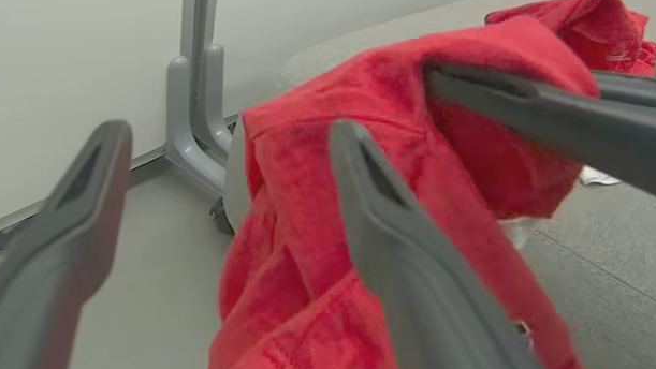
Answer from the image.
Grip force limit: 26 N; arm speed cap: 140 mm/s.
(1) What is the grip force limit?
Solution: 26 N
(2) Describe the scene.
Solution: Dark gripper fingers appear in the foreground, with some of them holding up a piece of cloth. Behind are a pale panel, a grey metal stand and a grey floor.
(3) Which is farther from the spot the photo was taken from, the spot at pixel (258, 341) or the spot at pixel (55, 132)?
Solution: spot at pixel (55, 132)
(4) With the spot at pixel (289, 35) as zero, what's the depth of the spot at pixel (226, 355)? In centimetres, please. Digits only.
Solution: -79
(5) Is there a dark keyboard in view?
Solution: No, there isn't.
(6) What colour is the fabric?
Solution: The fabric is red.
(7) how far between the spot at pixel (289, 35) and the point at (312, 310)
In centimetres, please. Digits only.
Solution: 86
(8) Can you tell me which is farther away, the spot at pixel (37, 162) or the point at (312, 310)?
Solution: spot at pixel (37, 162)
